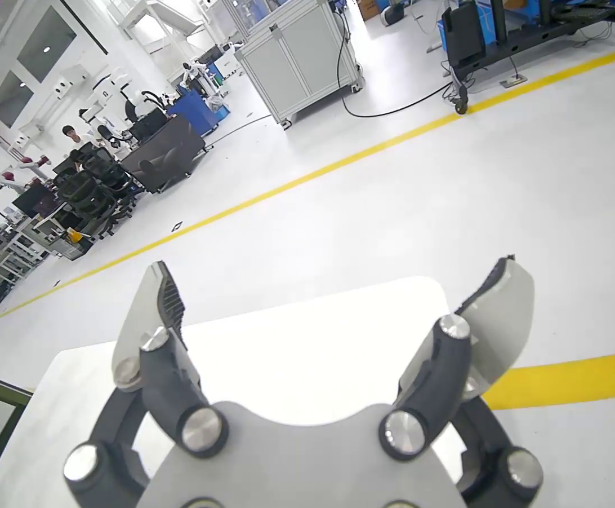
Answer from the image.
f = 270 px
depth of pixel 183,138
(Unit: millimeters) That's 2595 mm.
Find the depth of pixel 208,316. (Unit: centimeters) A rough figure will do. About 147 cm from the camera.
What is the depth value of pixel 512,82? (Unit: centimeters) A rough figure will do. Its depth is about 143 cm.
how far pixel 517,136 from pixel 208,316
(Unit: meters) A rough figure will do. 1.81 m
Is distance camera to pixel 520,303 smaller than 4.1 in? Yes.
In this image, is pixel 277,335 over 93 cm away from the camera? No.
